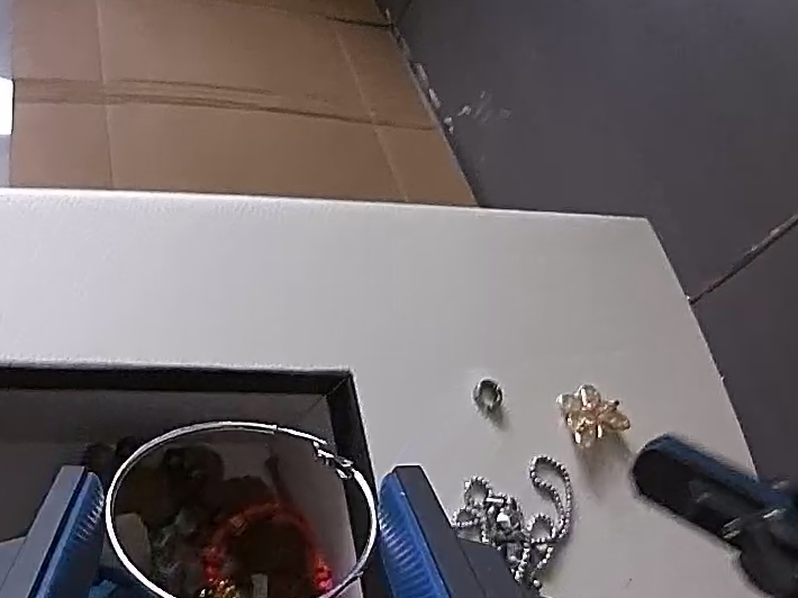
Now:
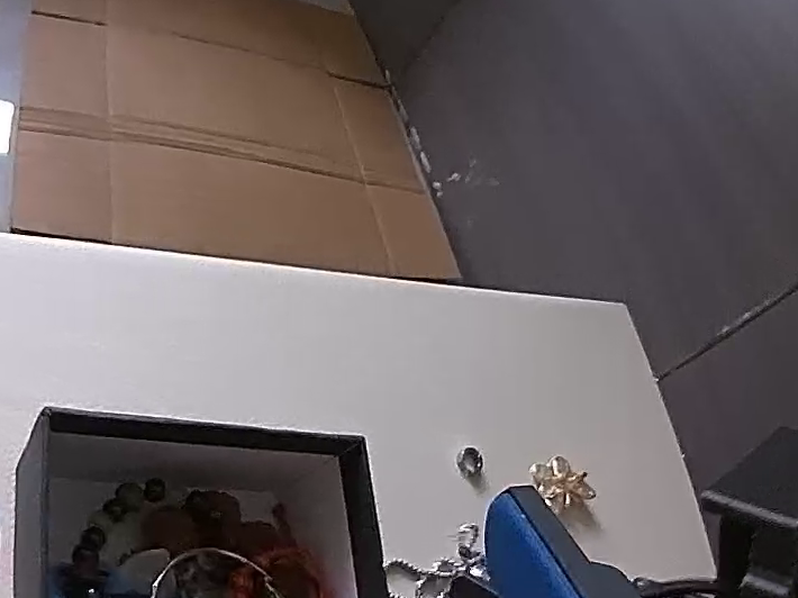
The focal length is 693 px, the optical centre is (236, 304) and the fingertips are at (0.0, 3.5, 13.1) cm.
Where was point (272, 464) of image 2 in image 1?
[256, 410]
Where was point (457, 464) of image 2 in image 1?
[473, 399]
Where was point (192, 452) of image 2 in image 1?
[154, 401]
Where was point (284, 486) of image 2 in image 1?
[277, 435]
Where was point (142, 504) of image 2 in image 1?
[112, 466]
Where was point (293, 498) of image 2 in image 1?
[289, 448]
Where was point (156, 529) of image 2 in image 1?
[129, 493]
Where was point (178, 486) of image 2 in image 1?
[152, 443]
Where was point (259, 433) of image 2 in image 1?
[226, 374]
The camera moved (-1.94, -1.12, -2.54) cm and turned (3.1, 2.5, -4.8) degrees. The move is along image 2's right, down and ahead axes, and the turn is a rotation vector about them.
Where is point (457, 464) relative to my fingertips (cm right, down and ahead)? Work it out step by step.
In image 1: (473, 399)
Lens distortion: too large to triangulate
Depth by eye ≈ 30.7 cm
Right of the camera ≈ 10.3 cm
Down from the camera ≈ 7.5 cm
From the fingertips = (right, down, depth) − fingertips = (10.3, 7.5, 30.7) − (0.0, 3.5, 13.1) = (10.3, 4.0, 17.6) cm
Between the fingers? no
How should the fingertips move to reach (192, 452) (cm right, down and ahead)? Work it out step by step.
In image 1: (154, 401)
Lens distortion: small
Without the rotation = (154, 401) rotated by (-3.1, -2.5, 4.8) degrees = (113, 432)
Disparity in x = 113 − 192 = -79 px
Pixels from centre = 113 − 236 = -123 px
Depth = (focal length × move right − pixels from centre × move ahead) / disparity = (693 × (-1.94) − (-123) × (-2.54)) / (-79) = (-1344.42 − 312.42) / (-79) = -1656.84 / (-79) = 21.0 cm
Right of the camera = (x − centre x) × depth / focal length = (192 − 236) × 21.0 / 693 = -1.3 cm
Down from the camera = (y − centre y) × depth / focal length = (452 − 304) × 21.0 / 693 = 4.5 cm
From the fingertips = (right, down, depth) − fingertips = (-1.3, 4.5, 21.0) − (0.0, 3.5, 13.1) = (-1.3, 1.0, 7.9) cm
Between the fingers? no
